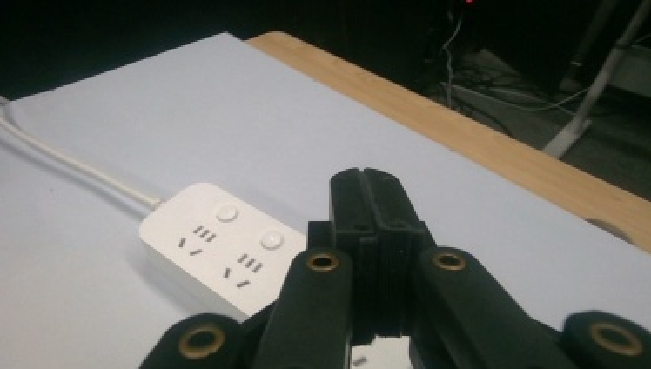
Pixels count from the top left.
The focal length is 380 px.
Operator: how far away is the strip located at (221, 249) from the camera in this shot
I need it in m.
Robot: Approx. 0.26 meters
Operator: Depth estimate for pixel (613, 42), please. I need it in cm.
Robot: Approx. 159 centimeters
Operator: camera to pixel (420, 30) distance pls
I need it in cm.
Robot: Approx. 160 centimeters
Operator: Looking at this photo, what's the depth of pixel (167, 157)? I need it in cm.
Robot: Approx. 37 centimeters
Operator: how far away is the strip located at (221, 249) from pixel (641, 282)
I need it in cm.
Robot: Approx. 32 centimeters
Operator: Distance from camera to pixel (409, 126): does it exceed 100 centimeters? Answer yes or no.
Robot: No
